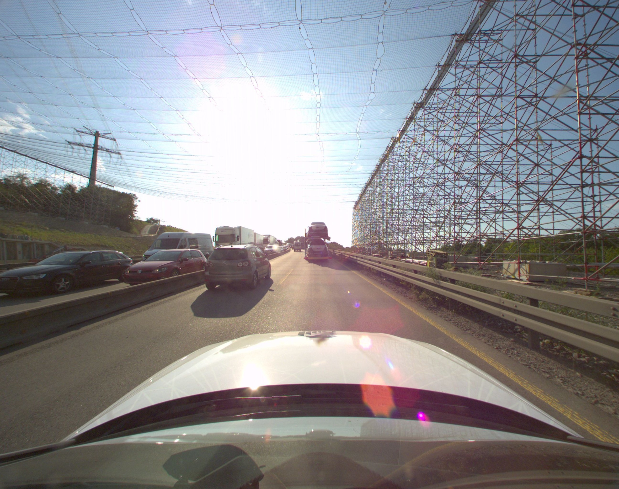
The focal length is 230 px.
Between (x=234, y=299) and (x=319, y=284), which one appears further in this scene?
(x=319, y=284)

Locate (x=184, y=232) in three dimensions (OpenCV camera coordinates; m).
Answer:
(-9.26, -0.73, 16.64)

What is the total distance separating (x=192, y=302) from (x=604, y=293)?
13182 mm

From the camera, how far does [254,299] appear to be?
6.67 metres

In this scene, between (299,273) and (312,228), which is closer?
(299,273)

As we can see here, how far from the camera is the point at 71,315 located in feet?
15.0

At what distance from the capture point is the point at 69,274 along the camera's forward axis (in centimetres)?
816

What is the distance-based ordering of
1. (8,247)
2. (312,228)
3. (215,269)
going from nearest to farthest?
(215,269) < (312,228) < (8,247)

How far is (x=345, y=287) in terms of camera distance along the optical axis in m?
8.41

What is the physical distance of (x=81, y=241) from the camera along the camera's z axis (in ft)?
226

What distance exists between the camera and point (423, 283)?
20.2ft

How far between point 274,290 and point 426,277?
4.72m

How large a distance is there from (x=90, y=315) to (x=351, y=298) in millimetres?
6023

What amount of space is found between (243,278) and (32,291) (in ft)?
22.0

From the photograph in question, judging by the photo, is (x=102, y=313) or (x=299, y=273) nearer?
(x=102, y=313)

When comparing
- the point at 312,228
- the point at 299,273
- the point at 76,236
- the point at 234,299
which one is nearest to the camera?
the point at 234,299

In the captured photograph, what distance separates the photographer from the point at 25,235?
177 feet

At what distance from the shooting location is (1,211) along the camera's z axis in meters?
63.5

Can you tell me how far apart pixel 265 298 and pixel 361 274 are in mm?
6426

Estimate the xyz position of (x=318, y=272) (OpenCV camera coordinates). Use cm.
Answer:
(25, 163, 1297)

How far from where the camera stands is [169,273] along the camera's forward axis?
364 inches

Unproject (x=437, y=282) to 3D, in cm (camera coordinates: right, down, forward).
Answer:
(291, 92, 545)

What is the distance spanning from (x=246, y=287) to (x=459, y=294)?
232 inches
